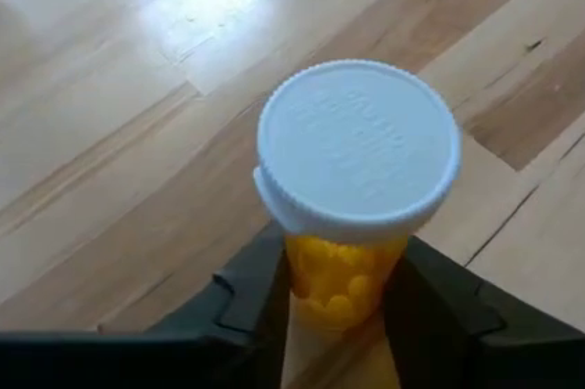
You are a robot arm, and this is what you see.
[request] Ignore everything else; how wide is the white cap? No need to be exact.
[reply] roughly 0.03 metres
